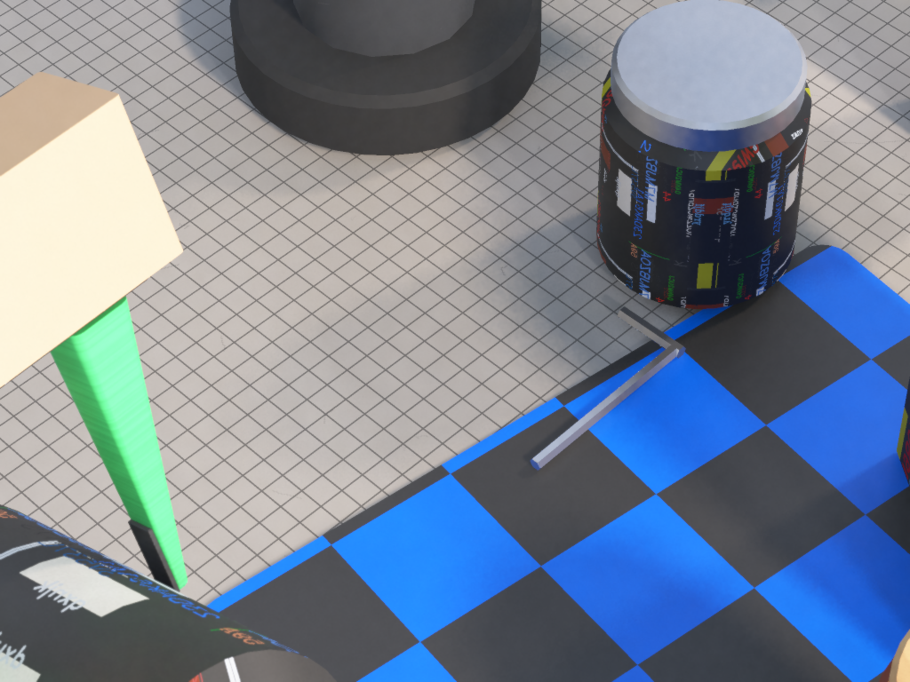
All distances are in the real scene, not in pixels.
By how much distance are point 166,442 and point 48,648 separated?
374 millimetres

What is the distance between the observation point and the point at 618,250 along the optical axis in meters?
1.014

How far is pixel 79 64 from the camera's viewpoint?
3.710 ft

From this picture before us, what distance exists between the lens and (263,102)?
109.4cm

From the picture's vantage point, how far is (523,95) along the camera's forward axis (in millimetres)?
1105

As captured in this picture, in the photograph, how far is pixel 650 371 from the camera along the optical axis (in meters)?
0.995

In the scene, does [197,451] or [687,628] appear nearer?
[687,628]

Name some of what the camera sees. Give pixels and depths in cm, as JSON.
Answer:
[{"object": "hex key", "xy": [621, 392], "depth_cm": 98.7}]

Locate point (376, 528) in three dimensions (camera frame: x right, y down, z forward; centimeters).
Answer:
(-3.0, 7.1, 95.0)

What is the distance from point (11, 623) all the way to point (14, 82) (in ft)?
1.776

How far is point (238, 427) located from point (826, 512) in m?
0.230

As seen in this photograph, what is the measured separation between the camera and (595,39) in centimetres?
113.7

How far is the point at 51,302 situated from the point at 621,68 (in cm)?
41.4

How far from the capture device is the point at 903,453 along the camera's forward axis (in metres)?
0.961

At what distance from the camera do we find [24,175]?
1.914ft

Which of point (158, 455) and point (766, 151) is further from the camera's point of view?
point (766, 151)

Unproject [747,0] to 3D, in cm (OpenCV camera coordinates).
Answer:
(13.4, -15.6, 115.4)
